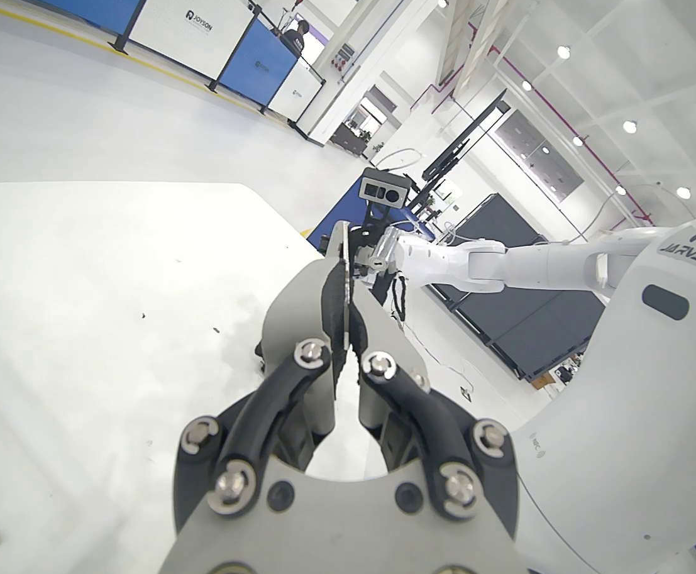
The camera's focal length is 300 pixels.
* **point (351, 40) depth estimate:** 195 in
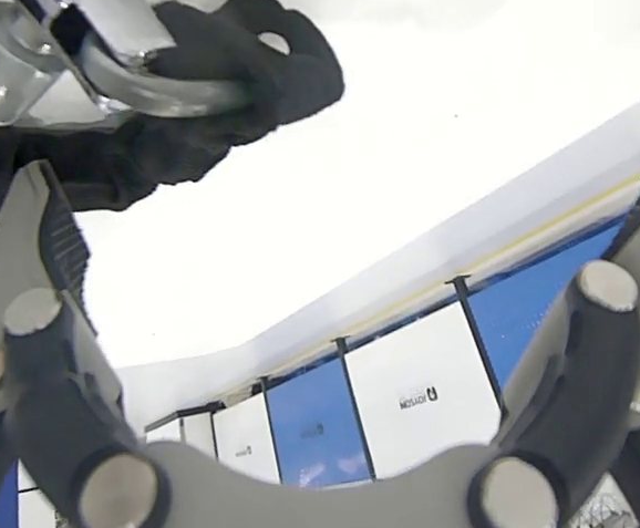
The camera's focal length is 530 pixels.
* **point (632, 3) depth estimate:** 7 in
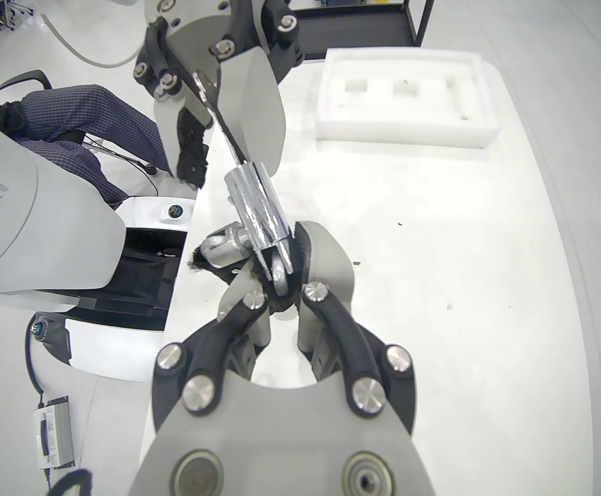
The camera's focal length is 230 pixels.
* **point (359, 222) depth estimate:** 14 in
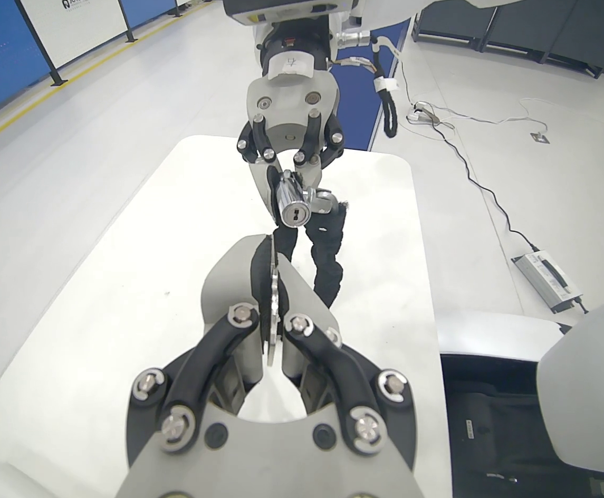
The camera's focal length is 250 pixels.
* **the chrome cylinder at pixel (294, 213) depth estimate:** 7 in
